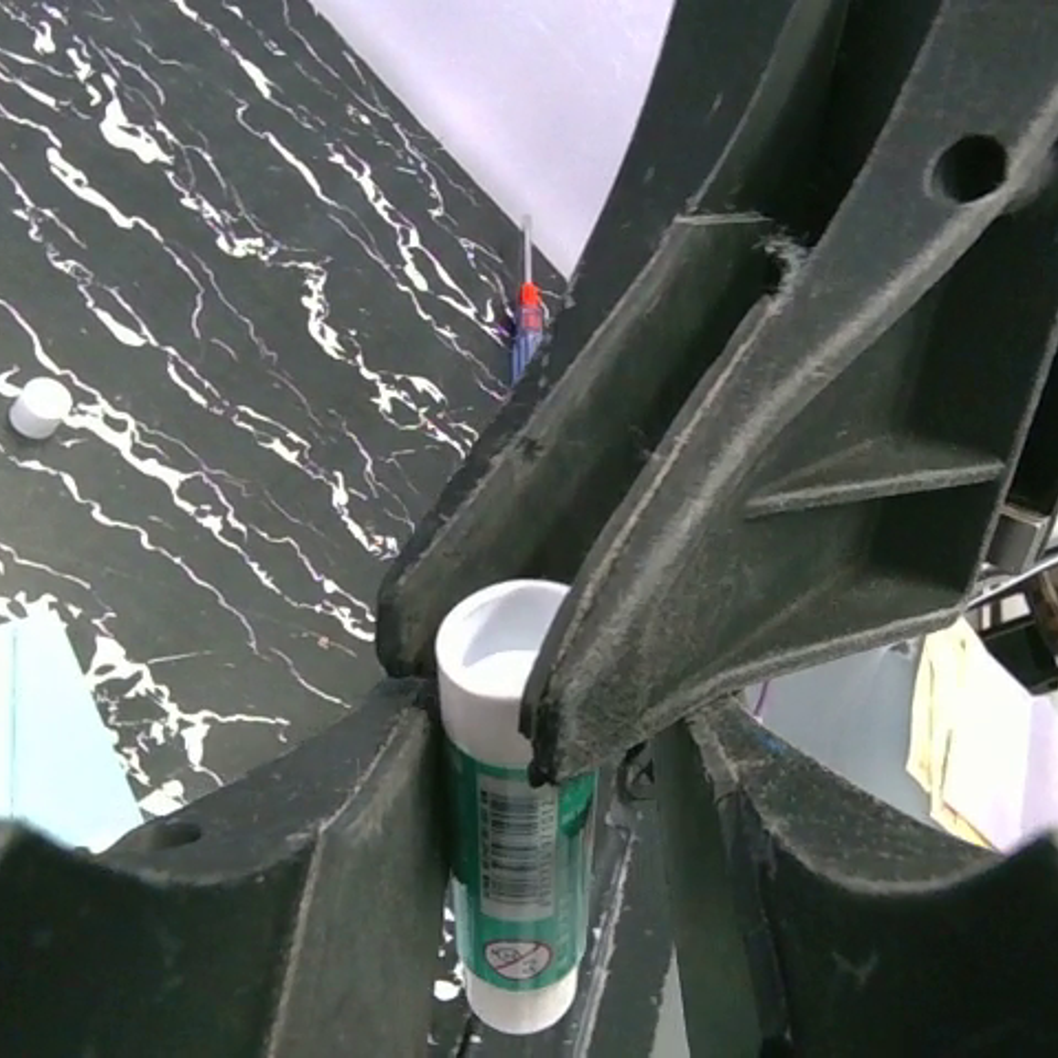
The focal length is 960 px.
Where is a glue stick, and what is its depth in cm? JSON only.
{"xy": [525, 827], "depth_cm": 11.6}
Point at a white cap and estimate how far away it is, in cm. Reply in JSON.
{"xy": [45, 402], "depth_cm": 41.8}
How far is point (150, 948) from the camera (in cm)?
4.7
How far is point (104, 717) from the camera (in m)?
0.404
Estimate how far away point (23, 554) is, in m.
0.406
